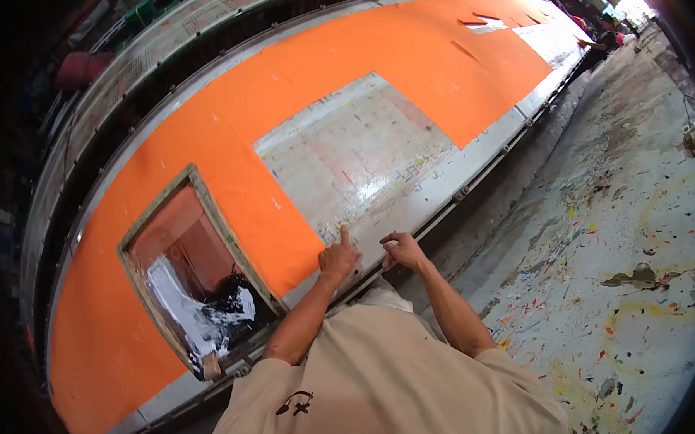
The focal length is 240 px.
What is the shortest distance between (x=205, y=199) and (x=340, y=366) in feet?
1.863

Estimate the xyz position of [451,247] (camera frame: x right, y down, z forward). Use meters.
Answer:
(0.663, 0.195, 1.414)

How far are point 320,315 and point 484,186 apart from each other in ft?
5.377

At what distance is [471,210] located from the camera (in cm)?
158.3

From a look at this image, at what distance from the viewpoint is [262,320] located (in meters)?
0.627

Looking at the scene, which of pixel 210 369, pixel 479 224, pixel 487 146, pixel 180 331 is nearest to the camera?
pixel 210 369

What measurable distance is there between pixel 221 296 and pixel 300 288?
25.4 cm

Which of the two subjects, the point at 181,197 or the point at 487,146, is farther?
the point at 487,146

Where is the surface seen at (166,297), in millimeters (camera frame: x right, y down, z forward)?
(-610, 262, 592)

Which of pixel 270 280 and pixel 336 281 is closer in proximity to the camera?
pixel 336 281

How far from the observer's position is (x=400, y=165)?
75.3cm

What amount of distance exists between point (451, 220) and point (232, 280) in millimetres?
1506

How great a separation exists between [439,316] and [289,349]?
1.030ft

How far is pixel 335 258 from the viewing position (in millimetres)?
588

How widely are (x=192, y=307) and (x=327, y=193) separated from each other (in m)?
0.577

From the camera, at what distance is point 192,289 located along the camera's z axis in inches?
23.80

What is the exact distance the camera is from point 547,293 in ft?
1.802

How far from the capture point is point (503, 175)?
156.2 cm

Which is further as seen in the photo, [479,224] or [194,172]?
[479,224]

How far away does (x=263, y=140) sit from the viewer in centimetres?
76.2

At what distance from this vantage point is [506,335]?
567 mm

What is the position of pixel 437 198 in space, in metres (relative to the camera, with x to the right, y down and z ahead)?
(0.287, -0.061, 0.724)

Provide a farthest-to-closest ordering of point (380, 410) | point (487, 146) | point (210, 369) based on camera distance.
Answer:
1. point (487, 146)
2. point (210, 369)
3. point (380, 410)
